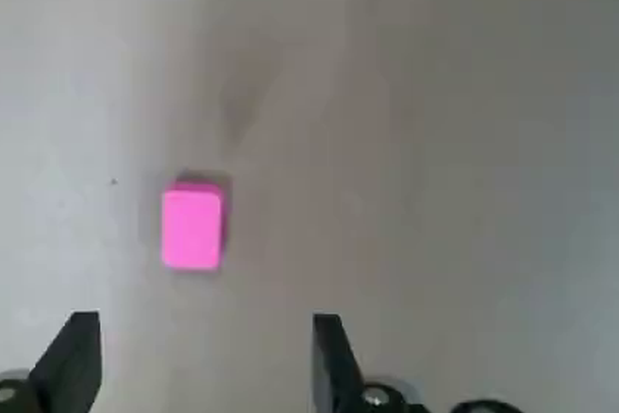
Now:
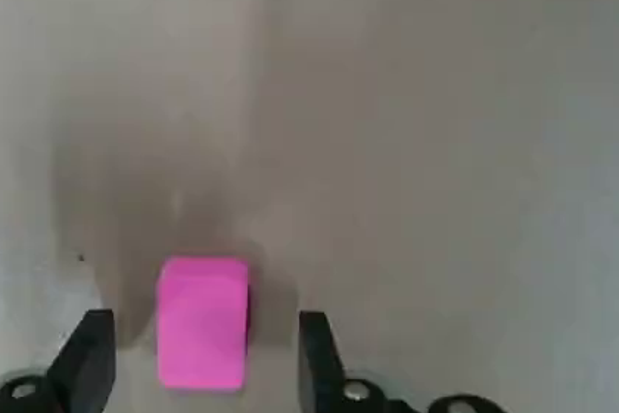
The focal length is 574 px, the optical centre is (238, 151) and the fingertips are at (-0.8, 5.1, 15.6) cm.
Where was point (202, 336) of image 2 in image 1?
[192, 230]
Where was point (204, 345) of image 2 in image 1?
[192, 239]
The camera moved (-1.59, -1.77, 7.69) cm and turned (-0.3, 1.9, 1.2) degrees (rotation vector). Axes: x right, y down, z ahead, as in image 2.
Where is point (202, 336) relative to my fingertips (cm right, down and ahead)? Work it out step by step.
Match in image 1: (192, 230)
Lens distortion: small
Without the rotation = (192, 230) rotated by (0.3, -1.9, -1.2) degrees = (174, 228)
Parallax in y = 228 - 336 = -108 px
Pixels from centre = 228 - 151 = 77 px
Depth = (focal length * move down - pixels from centre * move ahead) / parallax = (574 * (-1.77) - 77 * 7.69) / (-108) = (-1015.98 - 592.13) / (-108) = -1608.11 / (-108) = 14.9 cm
Right of the camera = (x - centre x) * depth / focal length = (202 - 238) * 14.9 / 574 = -0.9 cm
Down from the camera = (y - centre y) * depth / focal length = (336 - 151) * 14.9 / 574 = 4.8 cm
From the fingertips = (right, down, depth) - fingertips = (-0.9, 4.8, 14.9) - (-0.8, 5.1, 15.6) = (-0.1, -0.3, -0.7) cm
Between the fingers? yes
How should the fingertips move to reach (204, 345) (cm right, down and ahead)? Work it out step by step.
Match in image 1: (192, 239)
Lens distortion: small
Without the rotation = (192, 239) rotated by (0.3, -1.9, -1.2) degrees = (175, 237)
Parallax in y = 237 - 345 = -108 px
Pixels from centre = 237 - 151 = 86 px
Depth = (focal length * move down - pixels from centre * move ahead) / parallax = (574 * (-1.77) - 86 * 7.69) / (-108) = (-1015.98 - 661.34) / (-108) = -1677.32 / (-108) = 15.5 cm
Right of the camera = (x - centre x) * depth / focal length = (204 - 238) * 15.5 / 574 = -0.9 cm
Down from the camera = (y - centre y) * depth / focal length = (345 - 151) * 15.5 / 574 = 5.2 cm
From the fingertips = (right, down, depth) - fingertips = (-0.9, 5.2, 15.5) - (-0.8, 5.1, 15.6) = (-0.1, 0.1, -0.1) cm
Between the fingers? yes
